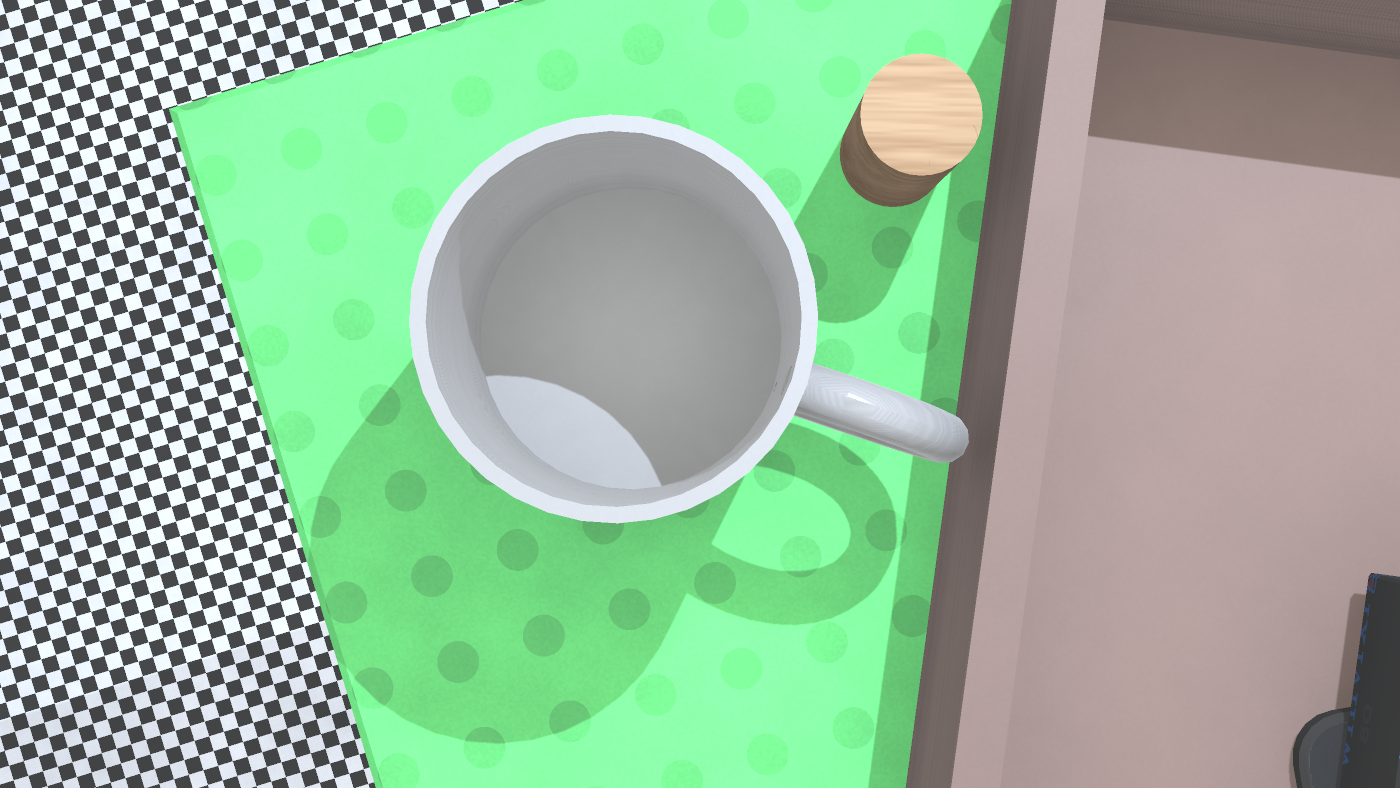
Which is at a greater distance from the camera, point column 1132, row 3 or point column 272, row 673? point column 272, row 673
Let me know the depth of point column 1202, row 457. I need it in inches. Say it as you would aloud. nineteen inches
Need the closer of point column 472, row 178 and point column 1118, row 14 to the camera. point column 472, row 178
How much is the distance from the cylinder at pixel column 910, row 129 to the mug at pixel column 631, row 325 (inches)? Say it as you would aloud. four inches
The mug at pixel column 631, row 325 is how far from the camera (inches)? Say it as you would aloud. nineteen inches
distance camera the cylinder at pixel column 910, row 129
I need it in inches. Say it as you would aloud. seventeen inches
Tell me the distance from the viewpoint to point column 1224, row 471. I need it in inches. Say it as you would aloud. nineteen inches
